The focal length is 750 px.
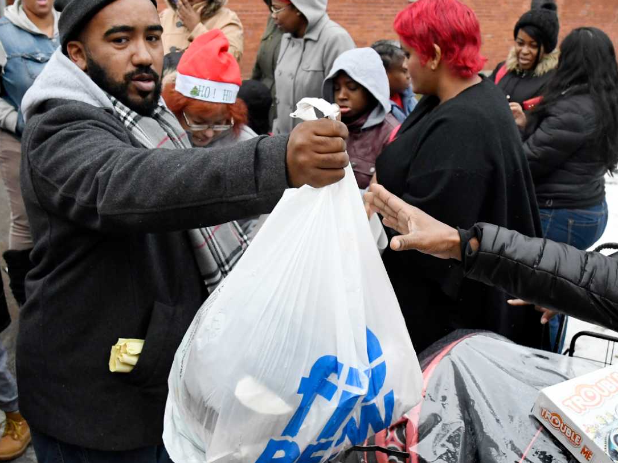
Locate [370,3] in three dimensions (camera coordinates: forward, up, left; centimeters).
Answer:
(1504, 458, -124)

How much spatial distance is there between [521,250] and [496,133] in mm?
780

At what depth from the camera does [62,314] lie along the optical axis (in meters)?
1.91

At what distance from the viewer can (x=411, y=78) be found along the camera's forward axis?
2.91m

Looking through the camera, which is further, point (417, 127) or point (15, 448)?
point (15, 448)

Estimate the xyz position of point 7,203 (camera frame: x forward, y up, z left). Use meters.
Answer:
(7.16, 0.26, 2.78)

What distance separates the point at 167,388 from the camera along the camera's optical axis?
1.95 meters

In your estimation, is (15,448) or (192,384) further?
(15,448)

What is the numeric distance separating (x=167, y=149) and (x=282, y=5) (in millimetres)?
3088

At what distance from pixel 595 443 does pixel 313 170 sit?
31.3 inches

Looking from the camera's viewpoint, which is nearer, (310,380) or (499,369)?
(310,380)

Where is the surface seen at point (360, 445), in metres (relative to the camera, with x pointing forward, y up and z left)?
(1.66, -0.48, -0.12)

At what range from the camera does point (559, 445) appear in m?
1.59

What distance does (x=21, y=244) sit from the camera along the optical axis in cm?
441

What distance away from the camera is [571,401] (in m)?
1.59

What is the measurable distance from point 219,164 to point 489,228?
0.86 m

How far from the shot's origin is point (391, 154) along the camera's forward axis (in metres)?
2.87

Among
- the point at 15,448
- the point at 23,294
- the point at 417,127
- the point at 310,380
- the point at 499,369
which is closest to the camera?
the point at 310,380

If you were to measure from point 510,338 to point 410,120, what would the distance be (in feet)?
3.10

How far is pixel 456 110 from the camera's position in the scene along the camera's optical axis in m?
2.67

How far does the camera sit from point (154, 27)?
1928 millimetres

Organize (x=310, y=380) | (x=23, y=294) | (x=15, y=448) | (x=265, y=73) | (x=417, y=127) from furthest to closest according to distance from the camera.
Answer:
(x=265, y=73)
(x=23, y=294)
(x=15, y=448)
(x=417, y=127)
(x=310, y=380)

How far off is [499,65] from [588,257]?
3974 mm
